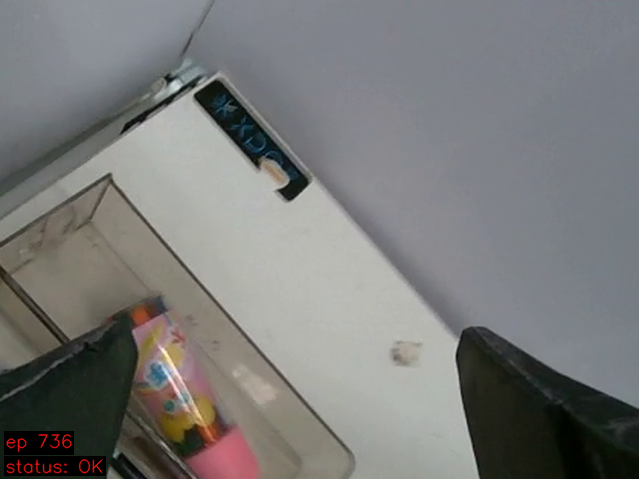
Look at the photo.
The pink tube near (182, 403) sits 0.335 m from the camera.
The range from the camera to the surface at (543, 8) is 0.323 m.
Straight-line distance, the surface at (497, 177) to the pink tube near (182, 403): 0.248 m.
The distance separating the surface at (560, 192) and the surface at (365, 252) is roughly 0.166 m.
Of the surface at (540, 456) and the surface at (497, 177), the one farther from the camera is the surface at (497, 177).
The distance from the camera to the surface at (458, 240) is 0.459 m.
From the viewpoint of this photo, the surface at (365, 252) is 0.496 m away.
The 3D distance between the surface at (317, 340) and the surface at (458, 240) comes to 0.131 m.
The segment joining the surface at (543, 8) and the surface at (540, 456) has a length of 0.289 m.
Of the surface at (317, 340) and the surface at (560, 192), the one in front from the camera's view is the surface at (560, 192).
